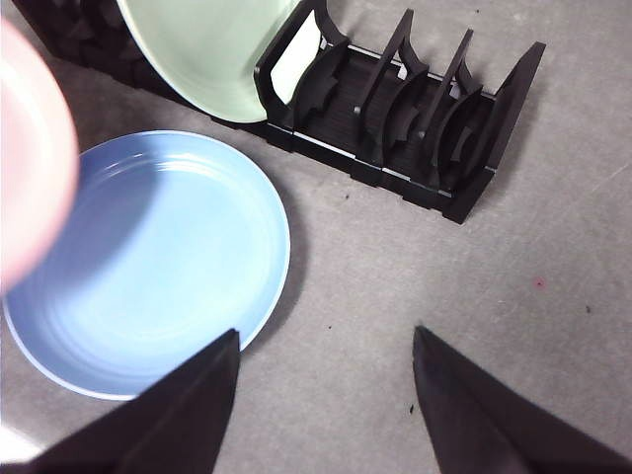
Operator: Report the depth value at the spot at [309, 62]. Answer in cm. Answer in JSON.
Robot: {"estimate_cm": 39.0}
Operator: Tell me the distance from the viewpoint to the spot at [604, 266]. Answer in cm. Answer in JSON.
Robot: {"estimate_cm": 33.9}
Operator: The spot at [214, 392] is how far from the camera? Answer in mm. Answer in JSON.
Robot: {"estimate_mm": 101}
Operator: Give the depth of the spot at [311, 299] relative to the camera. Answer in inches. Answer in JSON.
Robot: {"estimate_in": 13.0}
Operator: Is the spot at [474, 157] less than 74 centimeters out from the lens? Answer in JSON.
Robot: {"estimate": true}
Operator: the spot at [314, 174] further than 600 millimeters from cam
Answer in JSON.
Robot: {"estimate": false}
